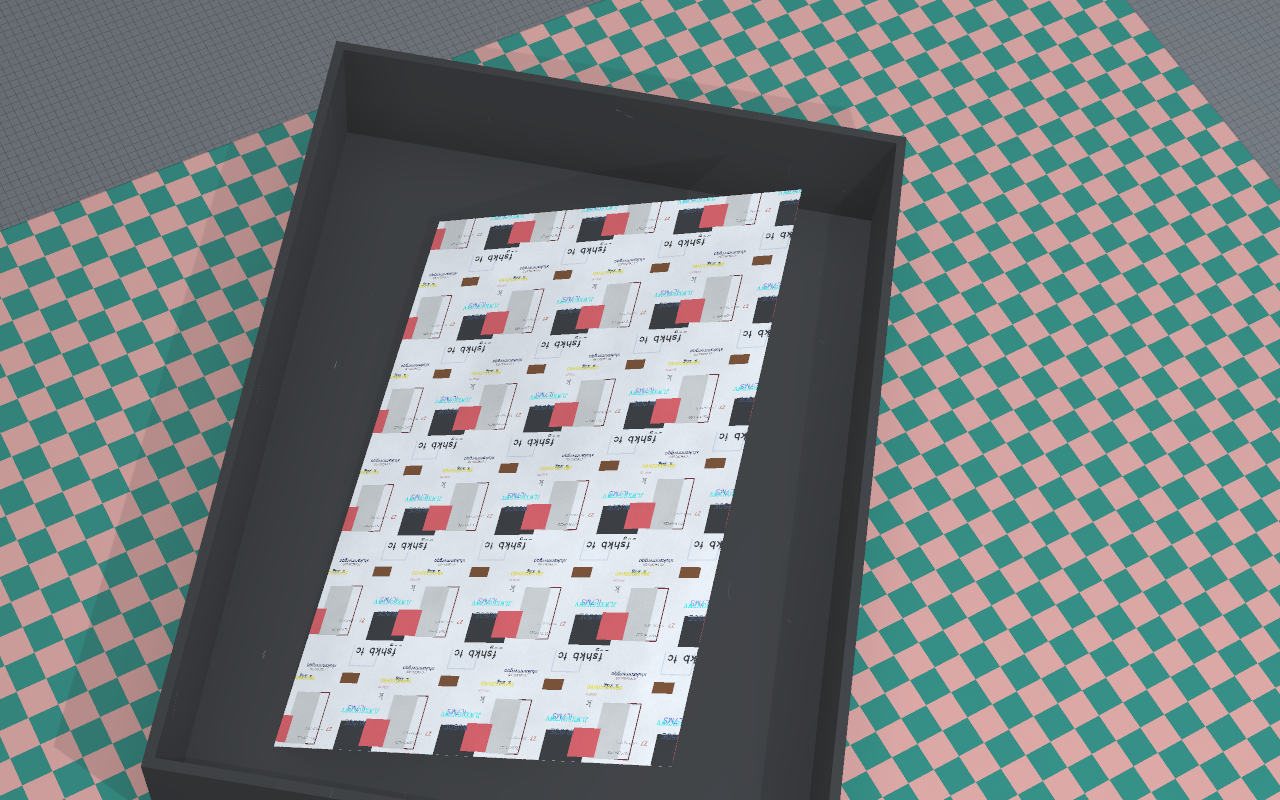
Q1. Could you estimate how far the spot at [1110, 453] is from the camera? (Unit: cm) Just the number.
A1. 114.2

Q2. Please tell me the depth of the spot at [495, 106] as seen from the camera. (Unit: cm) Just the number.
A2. 115.6

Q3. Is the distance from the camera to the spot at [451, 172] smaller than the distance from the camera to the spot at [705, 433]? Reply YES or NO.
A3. NO

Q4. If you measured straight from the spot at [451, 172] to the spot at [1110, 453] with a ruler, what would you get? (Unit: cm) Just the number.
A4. 38.2

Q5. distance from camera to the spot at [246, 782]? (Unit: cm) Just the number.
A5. 93.7

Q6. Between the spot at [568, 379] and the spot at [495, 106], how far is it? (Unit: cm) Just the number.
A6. 17.9

